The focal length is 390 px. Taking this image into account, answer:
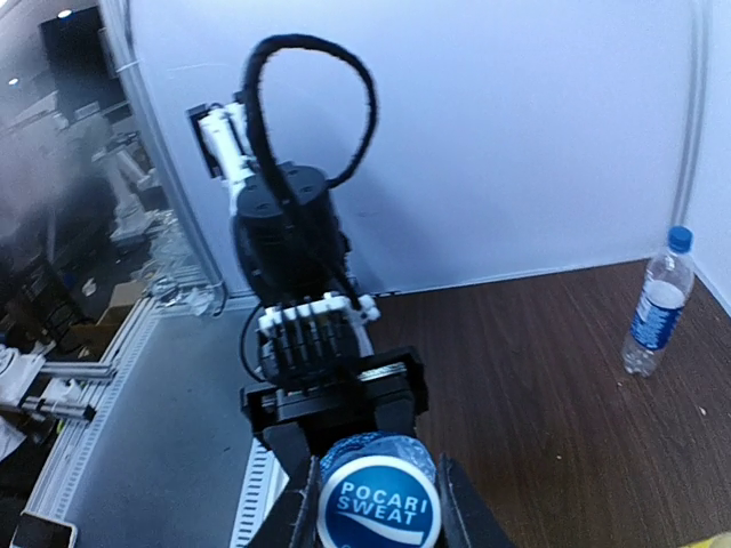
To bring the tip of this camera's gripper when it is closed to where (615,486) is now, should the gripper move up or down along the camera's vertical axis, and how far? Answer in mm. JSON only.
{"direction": "down", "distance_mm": 205}

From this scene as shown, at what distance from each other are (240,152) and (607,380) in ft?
1.839

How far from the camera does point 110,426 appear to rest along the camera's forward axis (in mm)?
561

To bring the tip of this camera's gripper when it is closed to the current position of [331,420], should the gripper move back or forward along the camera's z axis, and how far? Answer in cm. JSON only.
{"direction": "forward", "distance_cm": 9.0}

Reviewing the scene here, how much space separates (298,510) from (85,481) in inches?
27.22

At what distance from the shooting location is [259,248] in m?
0.210

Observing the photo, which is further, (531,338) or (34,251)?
(34,251)

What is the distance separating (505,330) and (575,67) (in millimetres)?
457

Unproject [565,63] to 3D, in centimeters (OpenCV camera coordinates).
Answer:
(32.1, -34.2, 51.8)

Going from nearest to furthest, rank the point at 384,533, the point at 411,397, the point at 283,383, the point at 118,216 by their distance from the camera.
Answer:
the point at 384,533
the point at 283,383
the point at 411,397
the point at 118,216

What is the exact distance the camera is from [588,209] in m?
0.673

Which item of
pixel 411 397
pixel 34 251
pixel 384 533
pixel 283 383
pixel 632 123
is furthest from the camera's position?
pixel 34 251

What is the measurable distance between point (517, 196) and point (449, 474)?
662 millimetres

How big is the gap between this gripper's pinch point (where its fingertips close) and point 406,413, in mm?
88

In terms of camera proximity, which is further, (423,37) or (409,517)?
(423,37)

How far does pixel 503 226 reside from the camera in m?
0.703

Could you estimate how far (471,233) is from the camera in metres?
0.714

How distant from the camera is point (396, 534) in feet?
0.252

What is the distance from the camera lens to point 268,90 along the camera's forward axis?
56.5 cm

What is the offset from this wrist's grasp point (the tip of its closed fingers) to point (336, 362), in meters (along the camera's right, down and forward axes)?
(-0.014, -0.023, 0.041)

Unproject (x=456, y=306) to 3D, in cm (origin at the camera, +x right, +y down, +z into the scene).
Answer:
(15.0, 6.2, 67.0)

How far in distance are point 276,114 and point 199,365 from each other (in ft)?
1.533

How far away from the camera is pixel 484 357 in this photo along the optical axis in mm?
567

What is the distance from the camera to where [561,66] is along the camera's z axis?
52.1 cm

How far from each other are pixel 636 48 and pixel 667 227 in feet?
1.330

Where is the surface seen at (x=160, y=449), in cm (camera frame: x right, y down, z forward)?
(-33.8, 28.6, 51.5)

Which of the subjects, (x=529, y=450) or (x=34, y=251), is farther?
(x=34, y=251)
